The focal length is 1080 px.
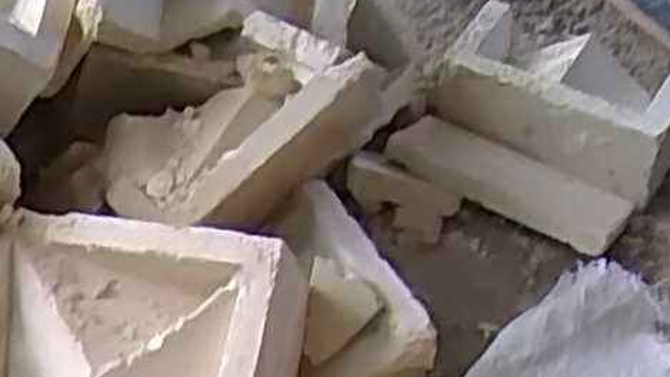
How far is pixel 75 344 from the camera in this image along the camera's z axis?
650 millimetres

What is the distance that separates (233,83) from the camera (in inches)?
31.88

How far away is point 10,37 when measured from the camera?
70.7 centimetres

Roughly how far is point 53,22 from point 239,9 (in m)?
0.142

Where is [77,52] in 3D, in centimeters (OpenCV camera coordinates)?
(-18.7, -9.9, 78.1)

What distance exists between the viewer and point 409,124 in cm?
97.3

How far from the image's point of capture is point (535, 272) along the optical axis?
901mm

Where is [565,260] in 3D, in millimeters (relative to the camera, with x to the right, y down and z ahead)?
(189, 59, 897)

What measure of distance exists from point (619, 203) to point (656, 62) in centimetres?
24.6

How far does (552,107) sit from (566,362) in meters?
0.248

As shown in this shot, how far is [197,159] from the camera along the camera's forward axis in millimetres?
770

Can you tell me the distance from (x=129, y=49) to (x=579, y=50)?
0.403m

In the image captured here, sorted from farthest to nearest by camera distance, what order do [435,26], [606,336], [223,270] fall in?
[435,26]
[606,336]
[223,270]

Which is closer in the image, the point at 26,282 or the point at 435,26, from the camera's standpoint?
the point at 26,282

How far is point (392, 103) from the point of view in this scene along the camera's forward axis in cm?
101.7

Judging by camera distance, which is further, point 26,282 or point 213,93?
point 213,93

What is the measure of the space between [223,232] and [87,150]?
0.876 feet

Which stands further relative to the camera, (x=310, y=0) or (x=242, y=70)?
(x=310, y=0)

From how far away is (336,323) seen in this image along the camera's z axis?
2.354ft

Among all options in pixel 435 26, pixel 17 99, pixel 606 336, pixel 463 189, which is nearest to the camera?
pixel 17 99

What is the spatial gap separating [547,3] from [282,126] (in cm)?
57.3

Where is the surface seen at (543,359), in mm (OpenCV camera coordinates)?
(149, 122, 778)

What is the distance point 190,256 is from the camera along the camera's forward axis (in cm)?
65.0
